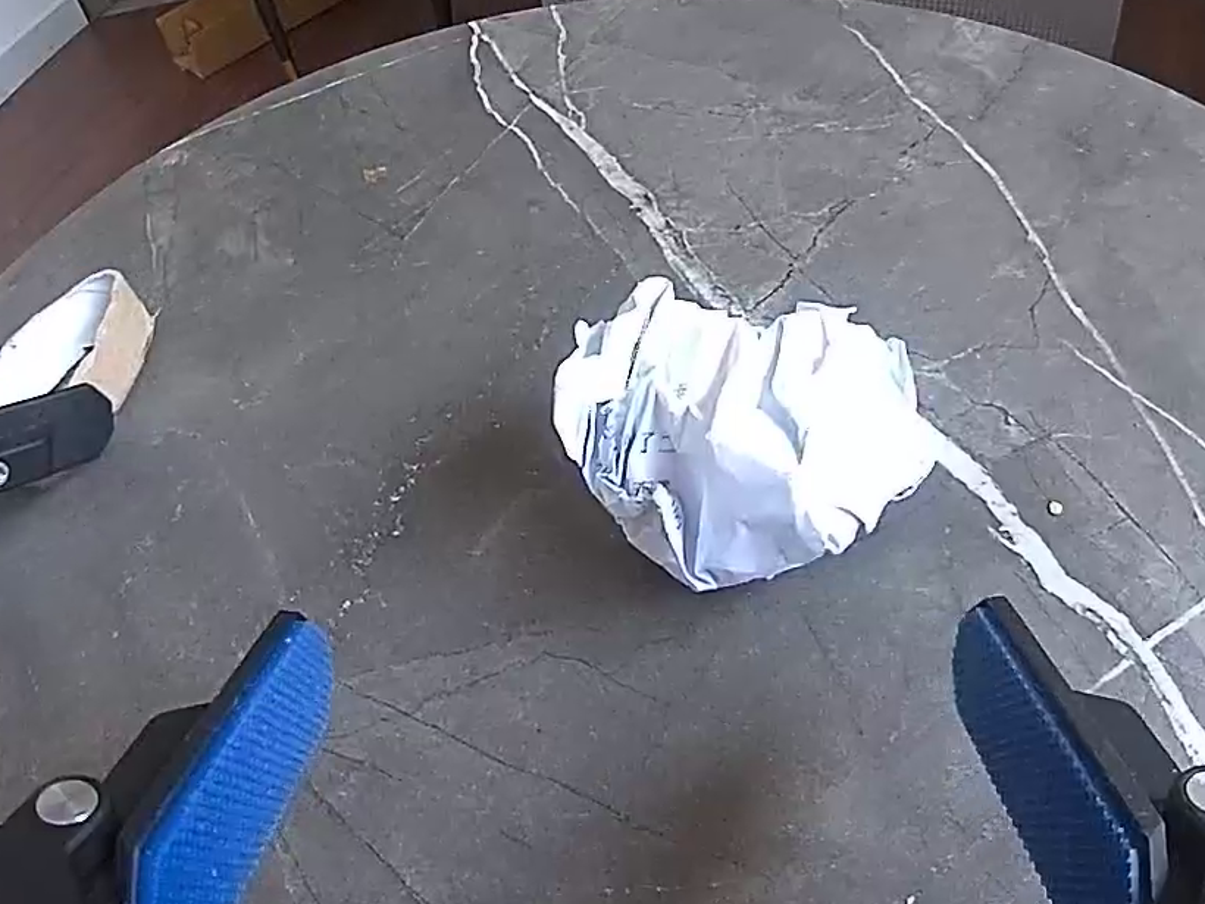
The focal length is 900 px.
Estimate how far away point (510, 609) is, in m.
0.154
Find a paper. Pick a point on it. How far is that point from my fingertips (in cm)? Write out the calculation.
Where the fingertips would meet: at (645, 611), depth ≈ 12.9 cm
Paper: at (742, 450), depth ≈ 13.0 cm
Forward = object depth - fingertip depth = 13.0 - 12.9 = 0.1 cm
Right of the fingertips ≈ 1.4 cm
Down from the fingertips ≈ -2.4 cm
Distance = √(forward² + right² + down²) = √(0.1² + 1.4² + (-2.4)²) = 2.8 cm
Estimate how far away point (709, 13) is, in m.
0.288
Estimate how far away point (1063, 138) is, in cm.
22.3
